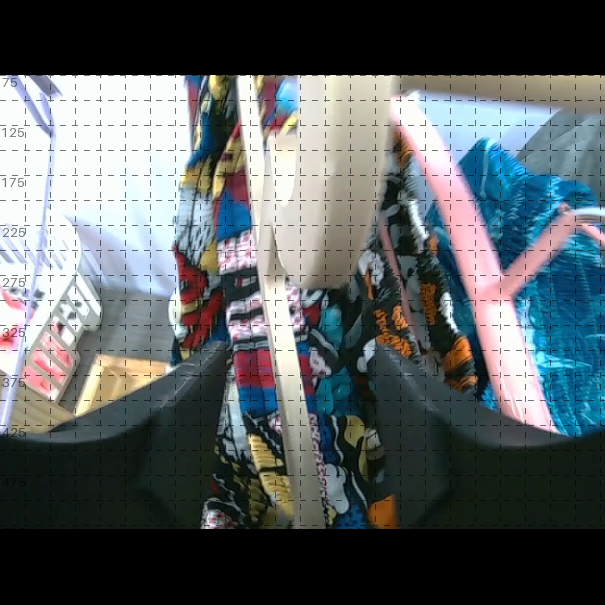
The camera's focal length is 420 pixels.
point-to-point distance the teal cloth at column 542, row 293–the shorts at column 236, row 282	7.7 inches.
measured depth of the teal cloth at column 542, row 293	10.4 inches.
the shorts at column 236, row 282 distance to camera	8.0 inches.
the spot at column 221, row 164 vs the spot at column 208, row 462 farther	The spot at column 221, row 164.
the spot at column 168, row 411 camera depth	3.4 inches.
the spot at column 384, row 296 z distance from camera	7.8 inches.
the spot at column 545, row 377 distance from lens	10.6 inches.
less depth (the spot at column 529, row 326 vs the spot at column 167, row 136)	The spot at column 529, row 326.
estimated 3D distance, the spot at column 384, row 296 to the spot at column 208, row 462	4.5 inches.
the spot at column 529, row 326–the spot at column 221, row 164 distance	8.6 inches.
